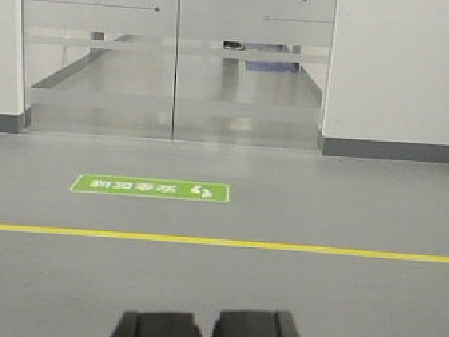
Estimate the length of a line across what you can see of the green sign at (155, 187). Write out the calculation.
Physical size ≈ 76.9 cm
Endpoints: (73, 182), (229, 193)
Size in the image = √((229 − 73)² + (193 − 182)²) = 156 px
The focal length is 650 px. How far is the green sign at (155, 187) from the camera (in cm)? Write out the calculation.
Distance = focal length × physical size / size in the image = 650 × 76.9 / 156 = 320.4 cm
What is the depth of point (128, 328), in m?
0.119
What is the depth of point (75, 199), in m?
2.986
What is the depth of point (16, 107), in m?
4.040
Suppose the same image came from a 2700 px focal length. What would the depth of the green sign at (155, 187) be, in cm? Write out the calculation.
Distance = focal length × physical size / size in the image = 2700 × 76.9 / 156 = 1331.0 cm
